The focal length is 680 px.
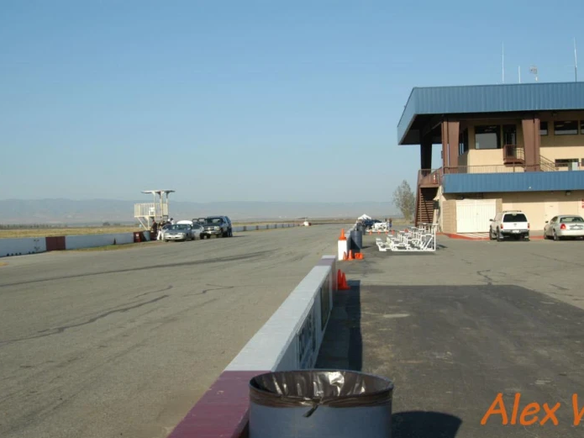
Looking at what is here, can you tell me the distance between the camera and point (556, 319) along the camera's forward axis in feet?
36.4

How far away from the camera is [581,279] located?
17.2m

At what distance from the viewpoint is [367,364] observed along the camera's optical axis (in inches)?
312

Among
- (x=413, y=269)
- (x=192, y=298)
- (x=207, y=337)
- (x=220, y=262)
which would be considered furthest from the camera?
(x=220, y=262)

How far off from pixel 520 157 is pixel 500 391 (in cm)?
4842

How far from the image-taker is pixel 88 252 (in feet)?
117

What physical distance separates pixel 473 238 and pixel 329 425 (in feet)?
135

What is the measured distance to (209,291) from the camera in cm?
1548

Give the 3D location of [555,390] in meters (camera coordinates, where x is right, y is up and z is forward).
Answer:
(2.60, -1.69, 6.80)

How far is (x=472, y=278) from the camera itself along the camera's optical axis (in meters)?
17.7

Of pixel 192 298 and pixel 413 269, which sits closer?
pixel 192 298

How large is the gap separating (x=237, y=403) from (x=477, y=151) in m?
50.7

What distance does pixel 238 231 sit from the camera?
77706 mm

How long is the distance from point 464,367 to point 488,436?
2354mm

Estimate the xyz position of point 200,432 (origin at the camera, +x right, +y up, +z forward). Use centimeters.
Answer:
(-47, -109, 349)

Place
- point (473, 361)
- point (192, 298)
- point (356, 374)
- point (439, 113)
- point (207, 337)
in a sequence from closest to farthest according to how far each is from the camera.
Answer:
1. point (356, 374)
2. point (473, 361)
3. point (207, 337)
4. point (192, 298)
5. point (439, 113)

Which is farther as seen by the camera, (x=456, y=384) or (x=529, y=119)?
(x=529, y=119)

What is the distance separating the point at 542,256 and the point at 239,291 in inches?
569

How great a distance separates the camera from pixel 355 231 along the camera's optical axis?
98.3 ft

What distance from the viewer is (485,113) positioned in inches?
2002

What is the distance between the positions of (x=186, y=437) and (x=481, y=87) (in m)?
49.5

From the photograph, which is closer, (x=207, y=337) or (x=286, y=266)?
(x=207, y=337)

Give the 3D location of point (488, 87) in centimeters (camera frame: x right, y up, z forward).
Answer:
(1421, 953, 4967)
